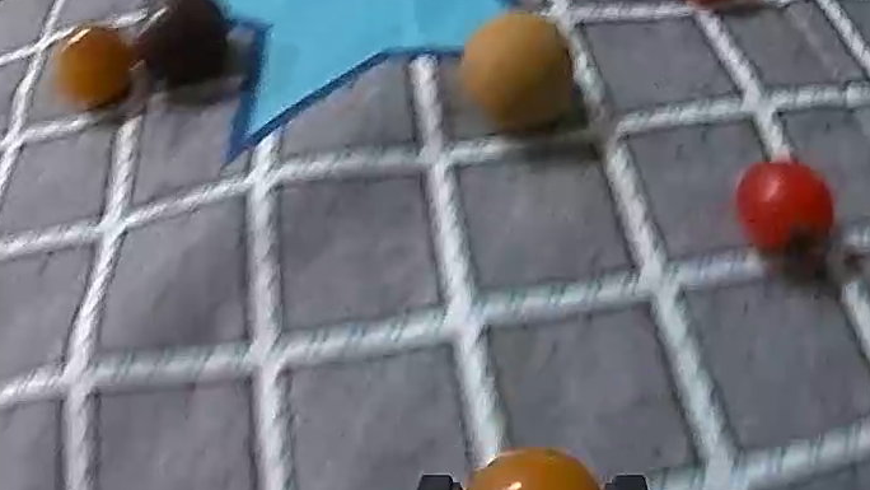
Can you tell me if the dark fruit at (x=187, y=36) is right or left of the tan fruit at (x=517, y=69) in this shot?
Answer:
Left
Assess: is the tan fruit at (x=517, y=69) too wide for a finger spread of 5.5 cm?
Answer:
No
